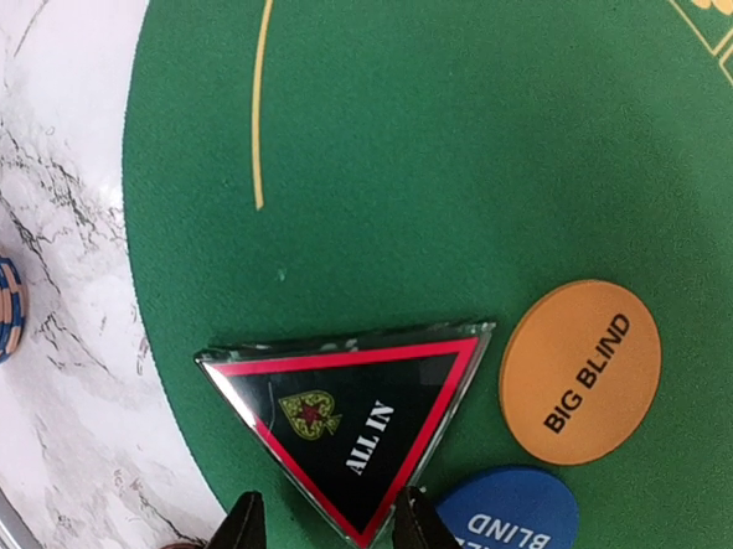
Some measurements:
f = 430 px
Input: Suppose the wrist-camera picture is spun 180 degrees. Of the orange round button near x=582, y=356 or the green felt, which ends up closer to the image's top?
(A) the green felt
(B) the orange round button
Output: (B) the orange round button
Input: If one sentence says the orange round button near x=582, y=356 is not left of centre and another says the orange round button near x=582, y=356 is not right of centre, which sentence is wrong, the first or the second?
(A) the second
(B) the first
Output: (A) the second
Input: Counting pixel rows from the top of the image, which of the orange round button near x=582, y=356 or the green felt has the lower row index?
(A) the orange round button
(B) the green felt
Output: (B) the green felt
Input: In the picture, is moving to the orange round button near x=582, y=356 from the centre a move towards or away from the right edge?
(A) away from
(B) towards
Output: (B) towards
